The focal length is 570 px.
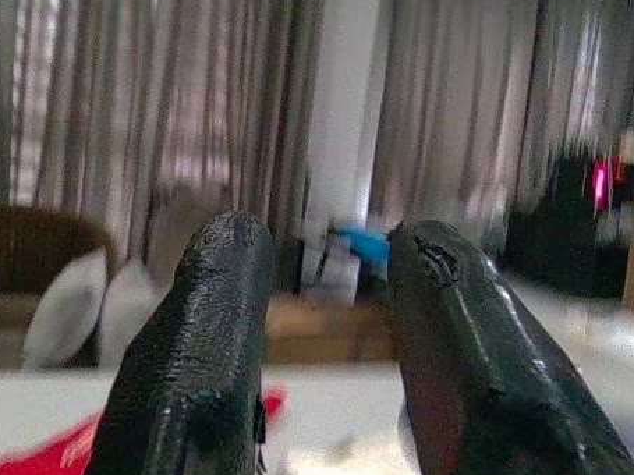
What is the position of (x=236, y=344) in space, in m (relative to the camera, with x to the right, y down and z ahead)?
(-0.009, 0.012, 0.065)

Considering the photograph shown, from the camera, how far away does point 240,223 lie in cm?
9.1

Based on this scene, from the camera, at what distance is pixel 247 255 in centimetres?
8.2

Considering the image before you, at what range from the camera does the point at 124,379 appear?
0.204 ft

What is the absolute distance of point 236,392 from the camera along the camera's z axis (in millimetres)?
61

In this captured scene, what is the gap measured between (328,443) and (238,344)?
566mm

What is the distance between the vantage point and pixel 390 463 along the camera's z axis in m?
0.514

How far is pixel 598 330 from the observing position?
1.569ft

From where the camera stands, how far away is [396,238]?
9.6 cm

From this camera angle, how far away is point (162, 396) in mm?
59

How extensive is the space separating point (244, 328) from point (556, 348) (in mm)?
37

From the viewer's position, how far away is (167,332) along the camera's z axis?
6.6cm

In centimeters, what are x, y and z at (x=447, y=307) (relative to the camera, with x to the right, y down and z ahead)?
(1.7, 0.9, 7.4)

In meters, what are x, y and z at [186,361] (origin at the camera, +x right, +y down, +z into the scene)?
(-0.014, 0.014, 0.062)
